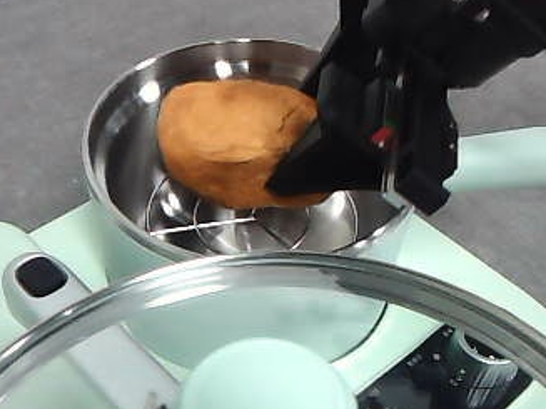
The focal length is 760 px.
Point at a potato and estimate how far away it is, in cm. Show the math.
Location: (226, 142)
Endpoints: (159, 145), (294, 142)
Size in the image = sqrt((294 - 159)^2 + (145 - 142)^2) = 135 px
Physical size ≈ 6.5 cm
Distance from the camera = focal length * physical size / size in the image = 760 * 6.5 / 135 = 36.6 cm
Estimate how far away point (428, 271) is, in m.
0.406
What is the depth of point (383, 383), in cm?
35.7
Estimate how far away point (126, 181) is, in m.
0.363
